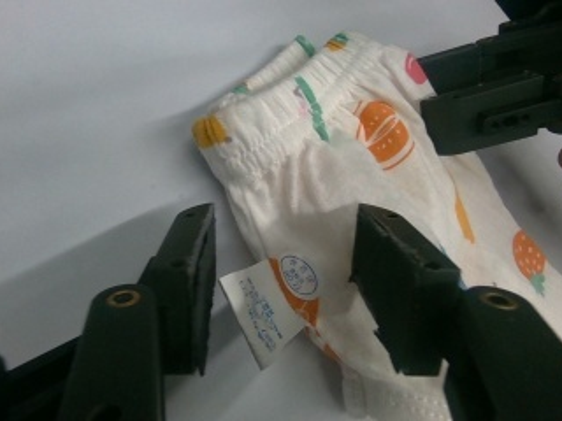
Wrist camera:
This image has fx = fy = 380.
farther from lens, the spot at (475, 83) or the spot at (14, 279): the spot at (475, 83)
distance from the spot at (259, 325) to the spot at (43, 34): 11.1 cm
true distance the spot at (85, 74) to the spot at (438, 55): 15.5 cm
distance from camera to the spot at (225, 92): 14.4 cm
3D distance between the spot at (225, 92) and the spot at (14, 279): 9.5 cm
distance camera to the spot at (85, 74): 11.5 cm
